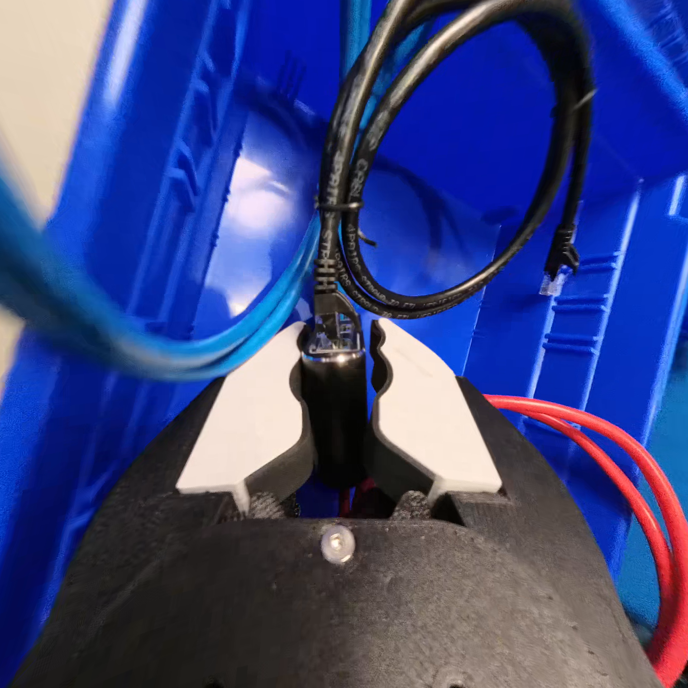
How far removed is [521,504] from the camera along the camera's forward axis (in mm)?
59

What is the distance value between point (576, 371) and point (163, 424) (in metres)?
0.212

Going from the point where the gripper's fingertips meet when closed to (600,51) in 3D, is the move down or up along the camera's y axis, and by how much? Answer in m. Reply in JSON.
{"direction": "up", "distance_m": 0.099}

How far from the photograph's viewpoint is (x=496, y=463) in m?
0.067

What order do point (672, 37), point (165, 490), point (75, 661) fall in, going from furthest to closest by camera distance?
point (672, 37)
point (165, 490)
point (75, 661)

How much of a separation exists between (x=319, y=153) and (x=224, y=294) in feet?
0.315

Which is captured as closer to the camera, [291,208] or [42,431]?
[42,431]

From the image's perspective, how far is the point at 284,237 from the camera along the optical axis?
0.160 m

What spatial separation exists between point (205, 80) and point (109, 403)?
9.6 cm

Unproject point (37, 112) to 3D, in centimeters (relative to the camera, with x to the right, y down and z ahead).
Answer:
(-12.5, -9.5, 11.8)

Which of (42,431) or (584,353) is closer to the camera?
(42,431)

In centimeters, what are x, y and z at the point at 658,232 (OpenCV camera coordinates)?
(15.8, -5.6, 14.5)

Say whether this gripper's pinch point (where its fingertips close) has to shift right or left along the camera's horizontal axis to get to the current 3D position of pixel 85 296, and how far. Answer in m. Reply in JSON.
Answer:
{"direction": "left", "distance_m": 0.043}

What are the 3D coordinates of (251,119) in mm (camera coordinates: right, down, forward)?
(-48, -115, 148)

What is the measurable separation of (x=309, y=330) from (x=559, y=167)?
121 millimetres

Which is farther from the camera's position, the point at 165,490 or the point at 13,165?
the point at 13,165

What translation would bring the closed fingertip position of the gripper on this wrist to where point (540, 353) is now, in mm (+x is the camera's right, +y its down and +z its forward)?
(121, 15, 33)

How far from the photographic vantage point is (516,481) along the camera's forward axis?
0.209 feet

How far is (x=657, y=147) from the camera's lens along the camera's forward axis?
0.134m

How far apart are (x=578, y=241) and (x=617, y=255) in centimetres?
2.6

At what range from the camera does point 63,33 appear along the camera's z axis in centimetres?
11.9

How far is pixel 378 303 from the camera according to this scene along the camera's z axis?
0.131 meters

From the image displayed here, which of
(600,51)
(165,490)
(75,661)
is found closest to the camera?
(75,661)

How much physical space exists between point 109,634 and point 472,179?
23.2 cm

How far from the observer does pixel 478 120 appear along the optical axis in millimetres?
142

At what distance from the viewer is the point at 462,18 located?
74 millimetres

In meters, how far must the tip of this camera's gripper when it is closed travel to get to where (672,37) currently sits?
0.366
